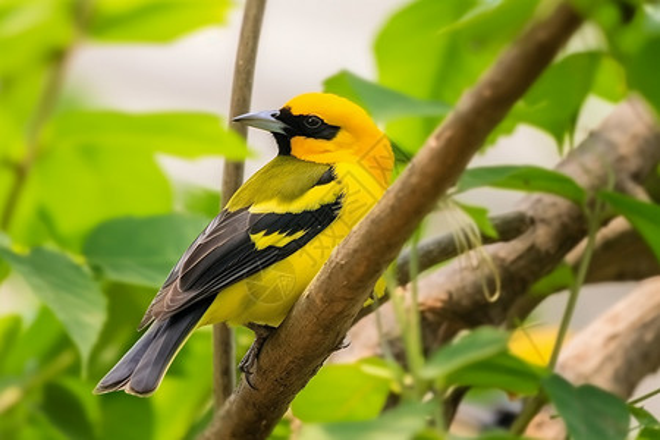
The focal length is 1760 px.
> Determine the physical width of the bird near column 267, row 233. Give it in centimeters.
8.7 centimeters
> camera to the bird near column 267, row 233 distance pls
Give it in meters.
0.864 meters
